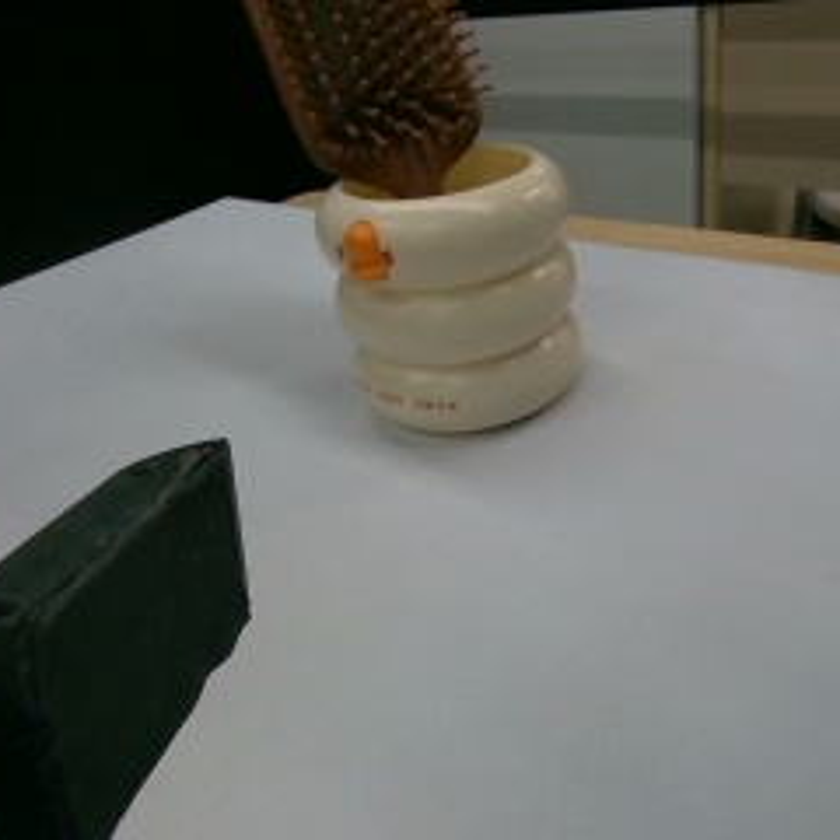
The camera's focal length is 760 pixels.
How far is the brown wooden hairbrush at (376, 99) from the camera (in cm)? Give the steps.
Physical size ~ 7.8 cm
Endpoints: (281, 99), (477, 99)
Size in pixels = 477 - 281 = 196 px
Depth = focal length * physical size / size in pixels = 760 * 7.8 / 196 = 30.2 cm
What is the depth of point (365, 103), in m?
0.293
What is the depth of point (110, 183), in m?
1.069
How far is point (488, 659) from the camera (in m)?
0.220
